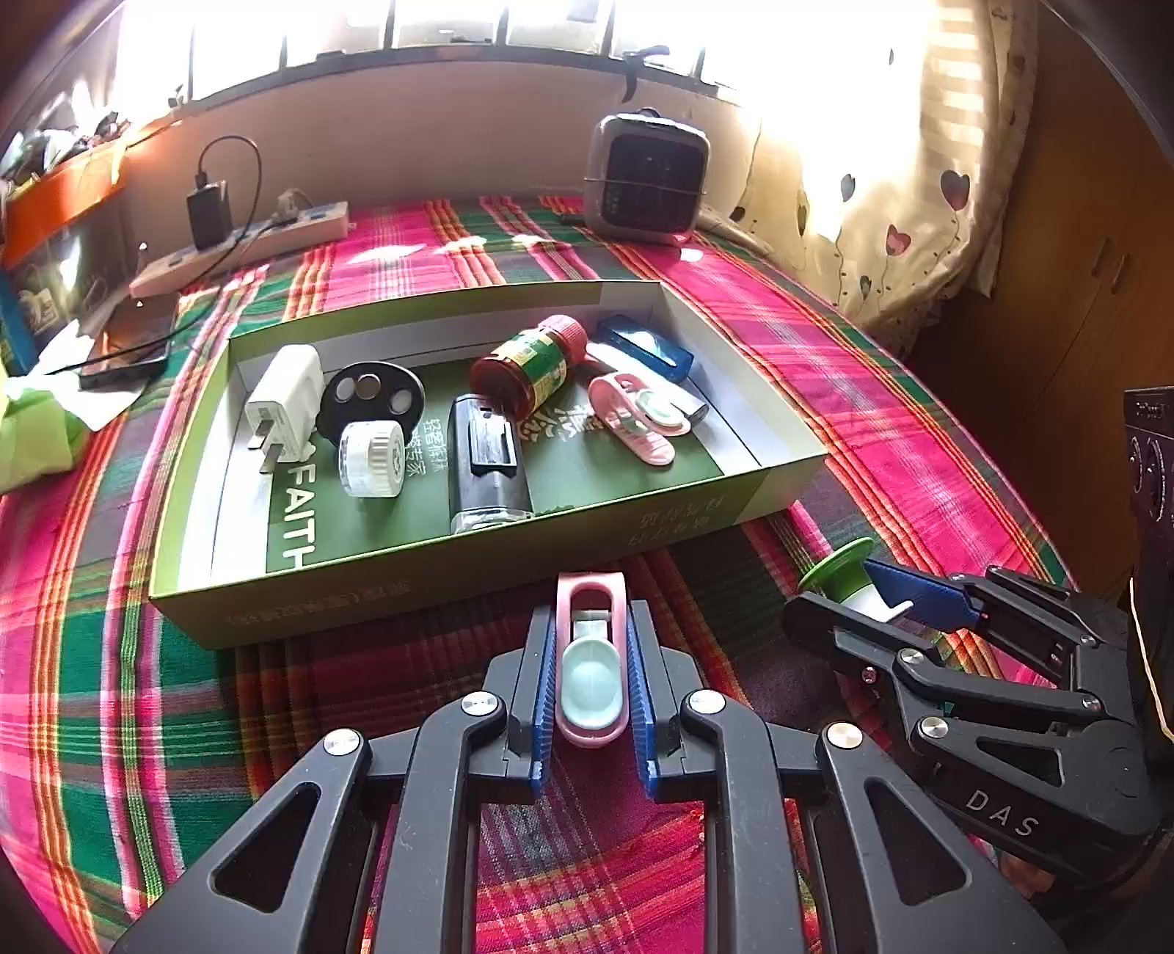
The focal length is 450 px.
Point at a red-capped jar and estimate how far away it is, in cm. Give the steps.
Position in the image: (532, 365)
Opposite edges: (510, 339), (557, 389)
Size in pixels = √((557 − 510)² + (389 − 339)²) = 69 px
Actual size ≈ 2.9 cm
Distance = focal length × actual size ÷ size in pixels = 450 × 2.9 ÷ 69 = 18.9 cm
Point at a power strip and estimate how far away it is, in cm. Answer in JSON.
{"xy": [323, 223], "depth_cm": 32.2}
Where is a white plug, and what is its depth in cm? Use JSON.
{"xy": [287, 395], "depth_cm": 14.3}
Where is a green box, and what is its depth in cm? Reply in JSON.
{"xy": [221, 511], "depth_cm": 13.9}
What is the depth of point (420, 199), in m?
0.452
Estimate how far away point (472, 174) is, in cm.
45.6
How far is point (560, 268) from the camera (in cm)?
32.4
